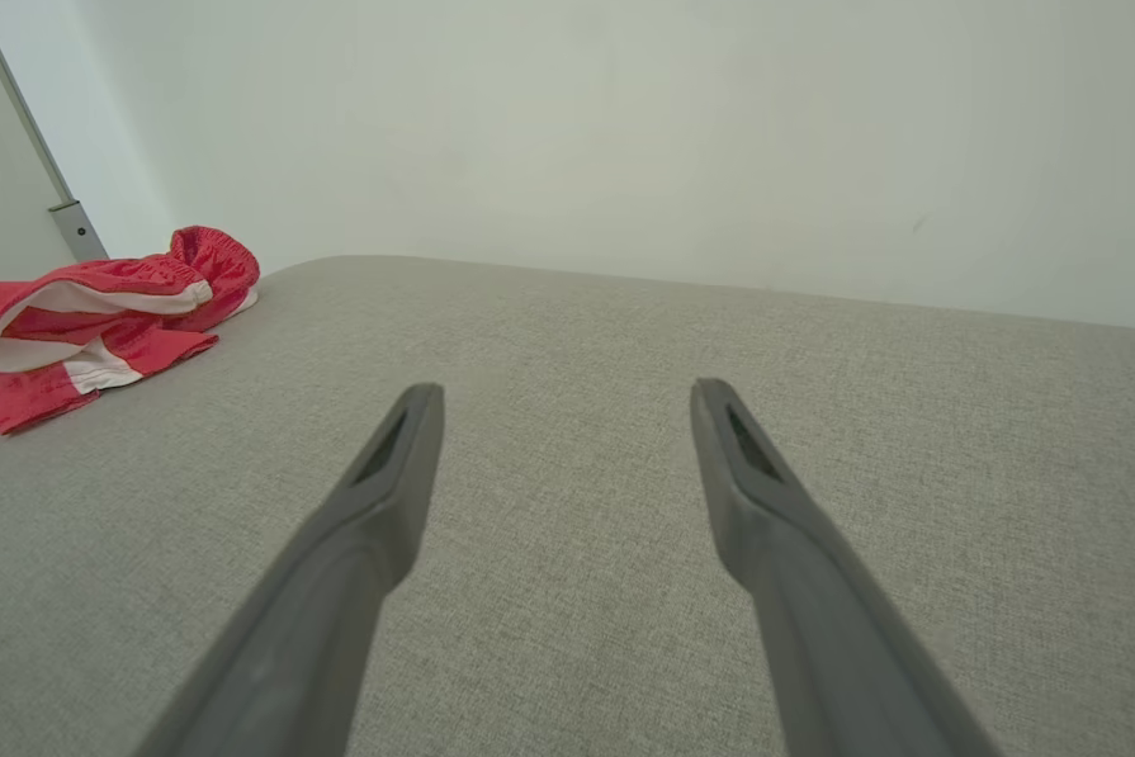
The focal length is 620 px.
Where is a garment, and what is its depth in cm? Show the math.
Pixel: (94, 325)
Edges: (65, 268), (112, 387)
Apparent size = √((112 − 65)² + (387 − 268)²) = 128 px
Real size ≈ 8.1 cm
Distance from the camera = focal length × real size / apparent size = 620 × 8.1 / 128 = 39.2 cm
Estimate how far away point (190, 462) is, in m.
0.322
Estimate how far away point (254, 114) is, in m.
0.798
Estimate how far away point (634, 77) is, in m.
0.546
